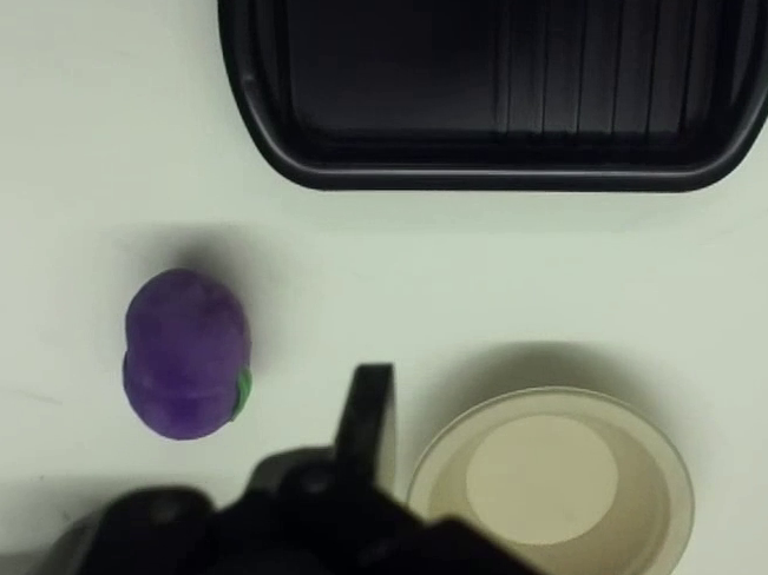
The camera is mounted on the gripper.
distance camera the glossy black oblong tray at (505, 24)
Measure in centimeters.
41.2
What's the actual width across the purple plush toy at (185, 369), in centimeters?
5.7
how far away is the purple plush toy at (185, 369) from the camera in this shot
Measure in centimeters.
40.9
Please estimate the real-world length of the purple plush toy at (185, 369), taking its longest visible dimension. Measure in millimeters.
83
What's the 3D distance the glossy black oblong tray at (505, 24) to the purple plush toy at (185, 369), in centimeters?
22.3
